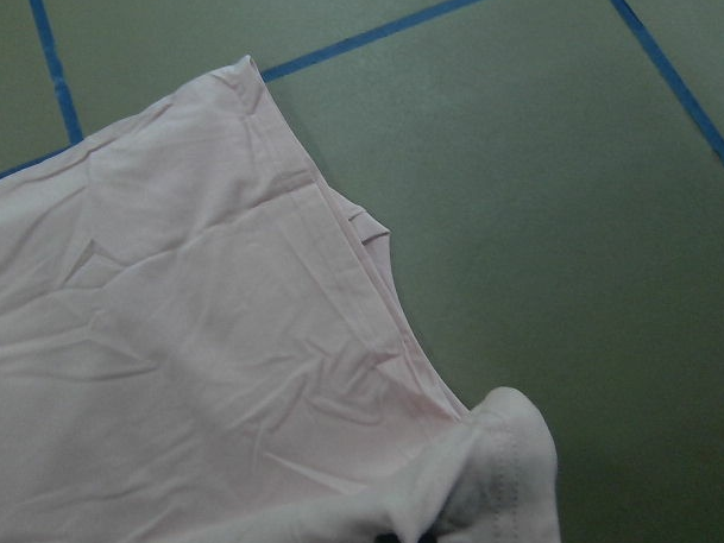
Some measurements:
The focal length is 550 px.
The depth of the spot at (x=598, y=30) is 38.5 centimeters.
The spot at (x=94, y=398) is at a depth of 32.6 centimeters.
The spot at (x=224, y=412) is at a depth of 32.0 centimeters.
The spot at (x=511, y=250) is at a depth of 34.1 centimeters.
Along the camera's viewing axis, the spot at (x=678, y=183) is 34.7 centimeters out.
From the viewpoint of this photo, the spot at (x=711, y=429) is 30.2 centimeters away.
